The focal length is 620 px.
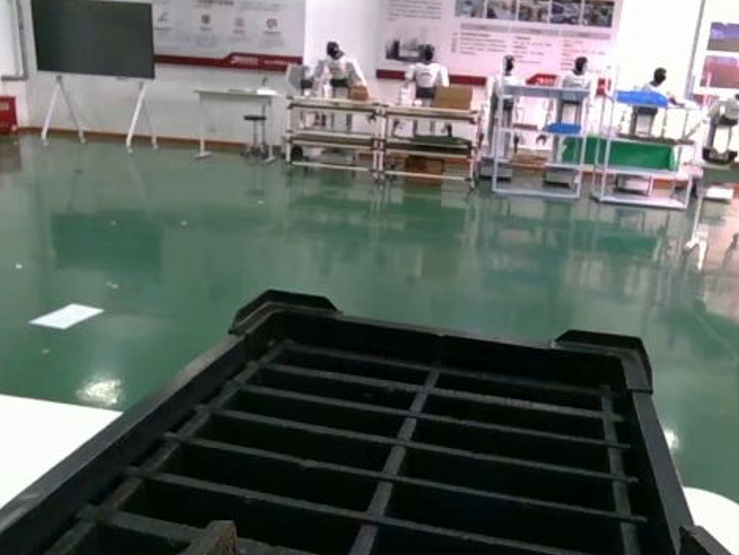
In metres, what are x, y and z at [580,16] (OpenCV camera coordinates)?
(2.056, -2.544, 5.840)

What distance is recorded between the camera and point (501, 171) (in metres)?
5.910

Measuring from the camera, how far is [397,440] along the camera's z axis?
0.412 m

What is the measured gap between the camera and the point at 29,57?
6711 millimetres

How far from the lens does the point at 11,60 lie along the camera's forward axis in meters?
6.662

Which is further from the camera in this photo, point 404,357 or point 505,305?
point 505,305

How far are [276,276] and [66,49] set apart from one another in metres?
4.486

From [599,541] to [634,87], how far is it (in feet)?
20.857

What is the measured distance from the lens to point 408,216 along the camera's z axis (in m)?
4.722

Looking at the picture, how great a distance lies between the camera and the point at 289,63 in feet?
20.887

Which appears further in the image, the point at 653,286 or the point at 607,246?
the point at 607,246

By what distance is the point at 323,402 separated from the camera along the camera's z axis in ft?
1.504

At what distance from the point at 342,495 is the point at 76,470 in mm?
147

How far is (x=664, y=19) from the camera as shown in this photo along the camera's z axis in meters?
5.709

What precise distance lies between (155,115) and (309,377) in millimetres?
6804

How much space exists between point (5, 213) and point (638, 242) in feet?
14.405

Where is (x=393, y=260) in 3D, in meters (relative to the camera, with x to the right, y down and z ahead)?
(0.145, -0.098, 3.676)

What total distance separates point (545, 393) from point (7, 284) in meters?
3.160

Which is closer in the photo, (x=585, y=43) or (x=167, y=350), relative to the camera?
(x=167, y=350)

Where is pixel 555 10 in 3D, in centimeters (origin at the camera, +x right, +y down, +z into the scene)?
(181.5, -261.0, 587.3)

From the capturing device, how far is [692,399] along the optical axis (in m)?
2.247

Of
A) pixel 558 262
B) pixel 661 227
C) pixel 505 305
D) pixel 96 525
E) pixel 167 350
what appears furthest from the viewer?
pixel 661 227

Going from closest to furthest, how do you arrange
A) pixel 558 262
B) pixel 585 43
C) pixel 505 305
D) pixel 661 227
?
pixel 505 305, pixel 558 262, pixel 661 227, pixel 585 43
